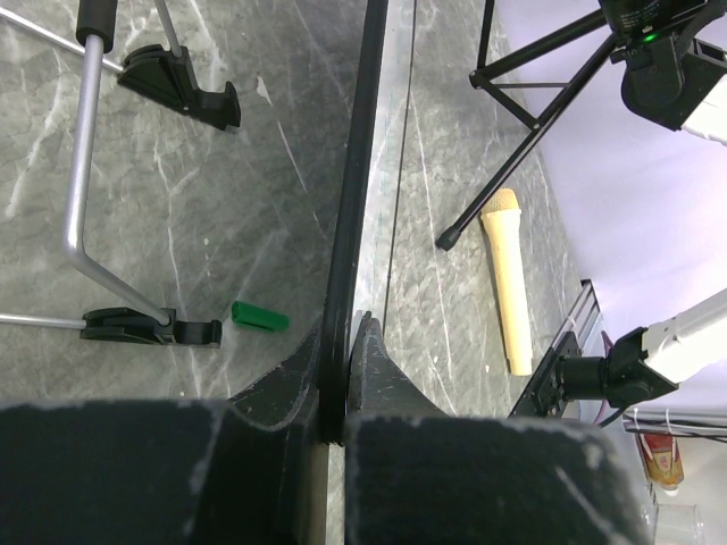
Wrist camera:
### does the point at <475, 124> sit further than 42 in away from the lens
no

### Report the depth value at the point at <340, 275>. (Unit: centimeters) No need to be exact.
10 cm

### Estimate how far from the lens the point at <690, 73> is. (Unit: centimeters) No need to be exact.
36 cm

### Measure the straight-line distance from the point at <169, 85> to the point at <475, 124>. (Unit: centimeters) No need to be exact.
45 cm

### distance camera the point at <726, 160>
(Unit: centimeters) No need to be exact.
69 cm

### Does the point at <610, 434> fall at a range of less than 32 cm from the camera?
no

